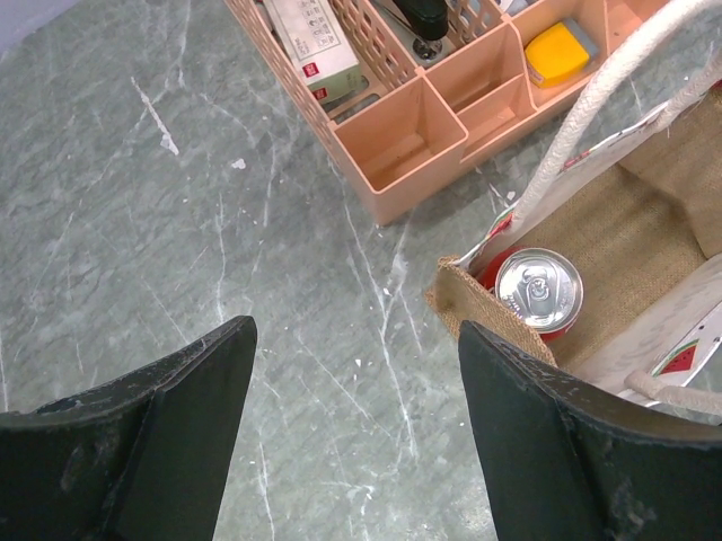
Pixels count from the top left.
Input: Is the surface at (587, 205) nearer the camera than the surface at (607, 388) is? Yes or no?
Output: no
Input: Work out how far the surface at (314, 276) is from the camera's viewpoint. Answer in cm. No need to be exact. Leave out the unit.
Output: 40
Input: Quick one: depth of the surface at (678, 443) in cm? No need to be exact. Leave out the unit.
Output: 5
